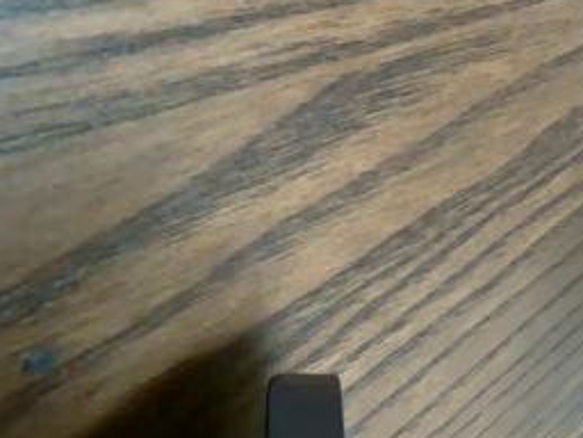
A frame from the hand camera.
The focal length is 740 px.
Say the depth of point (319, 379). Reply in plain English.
Measured from the camera, point (319, 379) is 8.7 centimetres away.
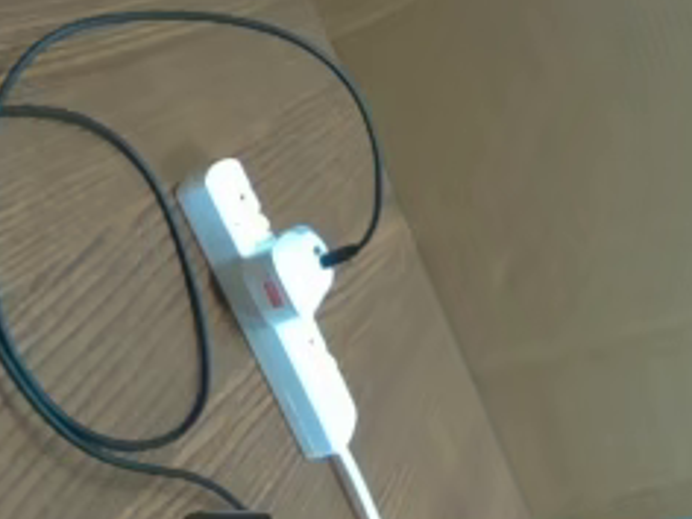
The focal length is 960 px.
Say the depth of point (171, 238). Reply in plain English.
Measured from the camera, point (171, 238) is 57.5 centimetres away.
